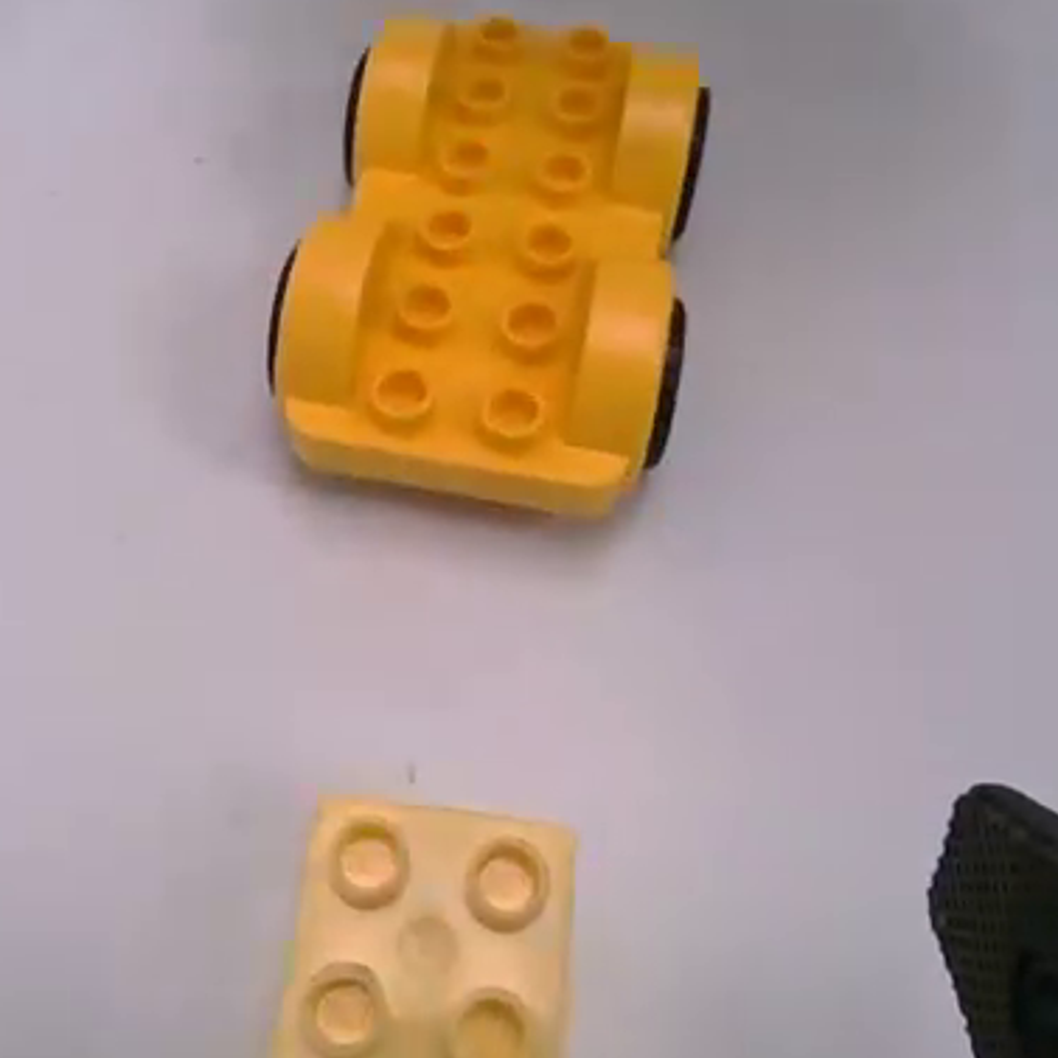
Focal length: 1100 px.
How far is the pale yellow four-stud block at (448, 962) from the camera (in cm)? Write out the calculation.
Real size ≈ 3.1 cm
Edge pixels: (291, 956), (568, 968)
Size in pixels = √((568 - 291)² + (968 - 956)²) = 277 px
Depth = focal length · real size / size in pixels = 1100 · 3.1 / 277 = 12.3 cm
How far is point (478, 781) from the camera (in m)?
0.154
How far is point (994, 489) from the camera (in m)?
0.177
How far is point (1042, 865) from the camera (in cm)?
7.9
